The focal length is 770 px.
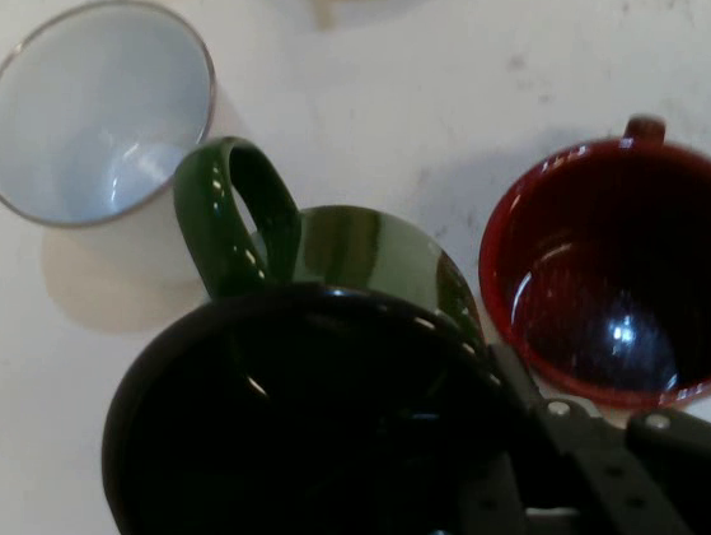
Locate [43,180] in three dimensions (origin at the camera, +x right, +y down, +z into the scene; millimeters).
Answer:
(-146, -41, 360)

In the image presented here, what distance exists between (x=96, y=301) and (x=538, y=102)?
0.252 m

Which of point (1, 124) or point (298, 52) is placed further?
point (298, 52)

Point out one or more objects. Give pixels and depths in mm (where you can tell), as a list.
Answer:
- green mug [365,263]
- white mug [90,116]: 387 mm
- red mug [621,280]: 351 mm

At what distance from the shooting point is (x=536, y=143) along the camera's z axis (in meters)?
0.382

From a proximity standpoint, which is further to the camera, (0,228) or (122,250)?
(0,228)

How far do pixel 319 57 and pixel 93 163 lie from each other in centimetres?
13.5

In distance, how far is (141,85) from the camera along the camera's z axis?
1.248ft

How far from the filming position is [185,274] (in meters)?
0.382

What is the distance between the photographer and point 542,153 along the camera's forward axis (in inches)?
14.95

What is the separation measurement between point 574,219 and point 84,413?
25.6 cm

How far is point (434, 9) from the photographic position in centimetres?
42.2

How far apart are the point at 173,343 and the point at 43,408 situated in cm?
29.3

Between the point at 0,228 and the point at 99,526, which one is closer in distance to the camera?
the point at 99,526

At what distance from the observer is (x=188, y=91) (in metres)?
0.379

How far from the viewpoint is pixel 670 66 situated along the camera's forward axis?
38.0 cm

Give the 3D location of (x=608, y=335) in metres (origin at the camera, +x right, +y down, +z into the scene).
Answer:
(0.112, 0.030, 0.346)

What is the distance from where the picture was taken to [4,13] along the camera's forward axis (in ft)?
1.580
